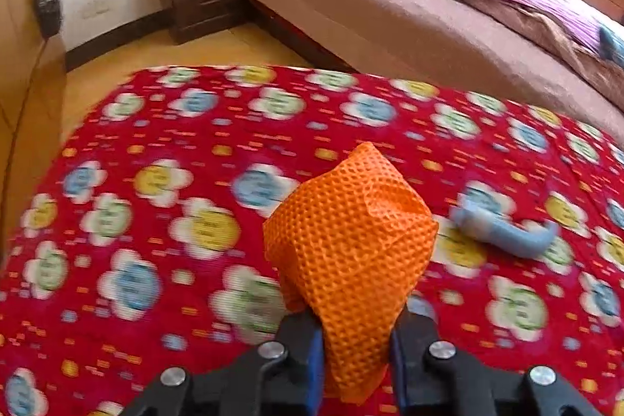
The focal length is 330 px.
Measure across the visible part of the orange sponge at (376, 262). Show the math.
Real size ≈ 5.0 cm
Opposite edges: (311, 307), (436, 222)
Size in the image = sqrt((436 - 311)^2 + (307 - 222)^2) = 151 px
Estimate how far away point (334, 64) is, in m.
1.14
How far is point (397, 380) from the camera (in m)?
0.08
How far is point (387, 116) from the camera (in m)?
0.25
